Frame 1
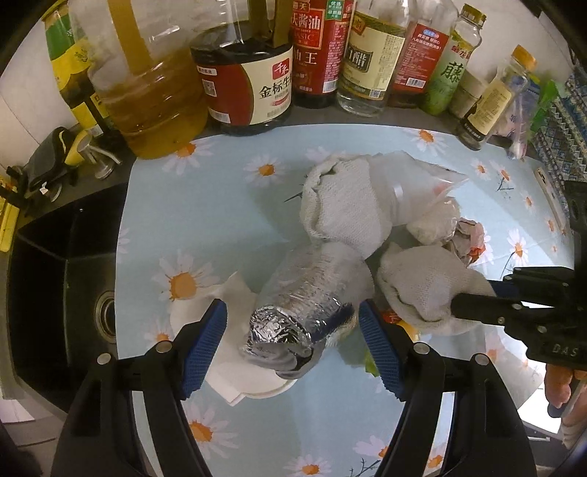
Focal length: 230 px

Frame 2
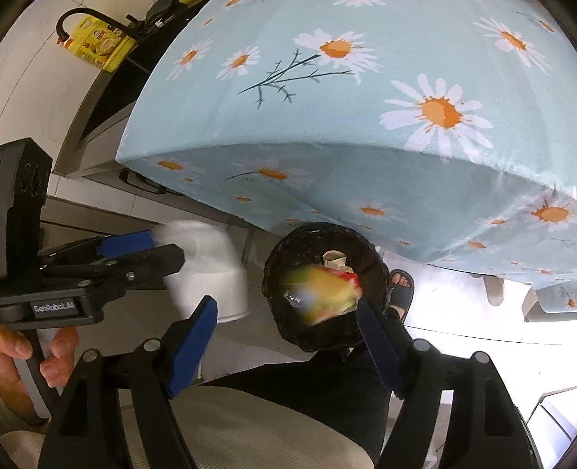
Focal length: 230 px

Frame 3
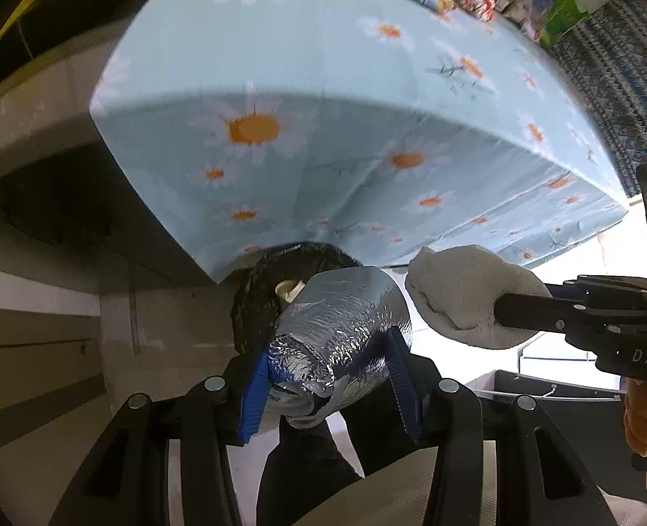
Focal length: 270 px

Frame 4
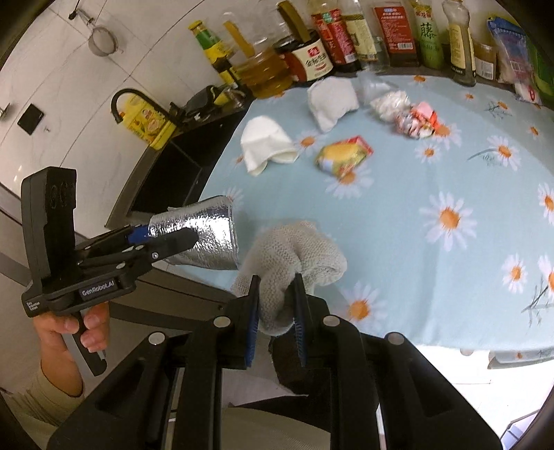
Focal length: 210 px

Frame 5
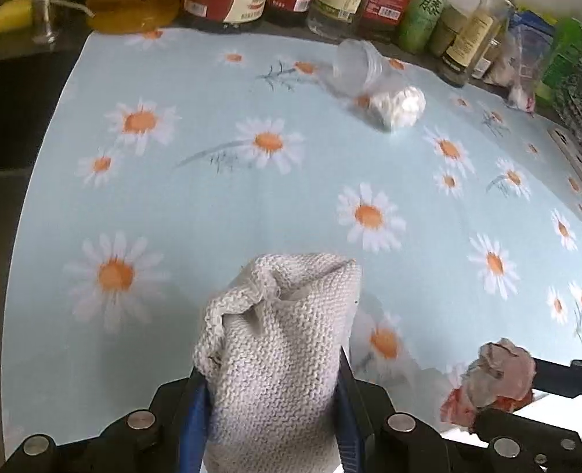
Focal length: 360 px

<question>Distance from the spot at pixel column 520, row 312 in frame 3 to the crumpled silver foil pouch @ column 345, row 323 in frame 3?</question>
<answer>Roughly 0.091 m.</answer>
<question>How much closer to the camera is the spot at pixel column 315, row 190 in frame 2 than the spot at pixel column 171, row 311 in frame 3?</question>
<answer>0.618 m.</answer>
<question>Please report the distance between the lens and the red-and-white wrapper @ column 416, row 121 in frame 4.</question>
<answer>Roughly 0.189 m.</answer>
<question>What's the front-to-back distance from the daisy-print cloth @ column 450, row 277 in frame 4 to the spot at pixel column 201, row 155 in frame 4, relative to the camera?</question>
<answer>Roughly 0.575 m.</answer>
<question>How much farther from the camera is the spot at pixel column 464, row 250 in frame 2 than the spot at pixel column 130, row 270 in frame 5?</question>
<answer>0.032 m.</answer>
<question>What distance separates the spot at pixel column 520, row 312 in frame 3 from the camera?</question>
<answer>Roughly 0.111 m.</answer>
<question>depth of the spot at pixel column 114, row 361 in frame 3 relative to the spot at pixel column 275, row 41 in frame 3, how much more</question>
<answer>Roughly 0.602 m.</answer>
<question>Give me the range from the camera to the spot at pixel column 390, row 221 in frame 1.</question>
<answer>Roughly 0.160 m.</answer>
